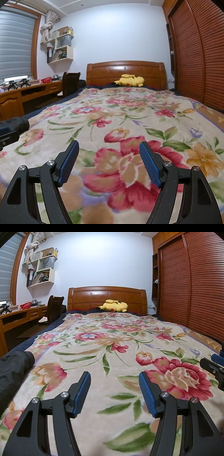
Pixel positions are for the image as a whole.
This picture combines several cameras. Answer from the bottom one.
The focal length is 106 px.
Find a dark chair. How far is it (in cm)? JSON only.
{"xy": [54, 307], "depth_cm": 114.0}
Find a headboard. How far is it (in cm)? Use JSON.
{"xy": [107, 298], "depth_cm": 175.8}
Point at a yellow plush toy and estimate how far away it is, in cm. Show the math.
Location: (115, 306)
Opposite edges: (102, 305), (127, 307)
Size in the image = sqrt((127 - 102)**2 + (307 - 305)**2) = 25 px
Real size ~ 40.4 cm
Distance = focal length * real size / size in the image = 106 * 40.4 / 25 = 171.3 cm
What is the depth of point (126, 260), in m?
1.59
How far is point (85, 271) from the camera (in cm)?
158.2
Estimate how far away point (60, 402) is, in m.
0.06
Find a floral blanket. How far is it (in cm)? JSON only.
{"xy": [116, 339], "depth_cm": 65.3}
